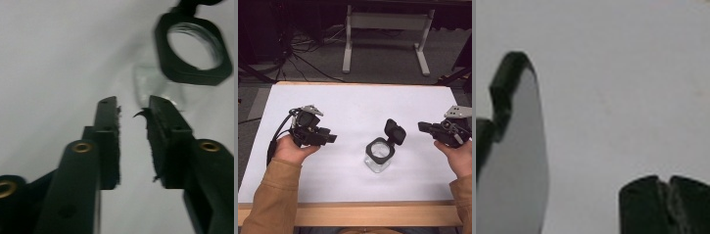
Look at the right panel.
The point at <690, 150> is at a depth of 346 mm.
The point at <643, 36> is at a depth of 461 mm.
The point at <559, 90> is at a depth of 409 mm.
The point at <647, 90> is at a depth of 401 mm.
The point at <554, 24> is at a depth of 487 mm.
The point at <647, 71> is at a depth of 421 mm.
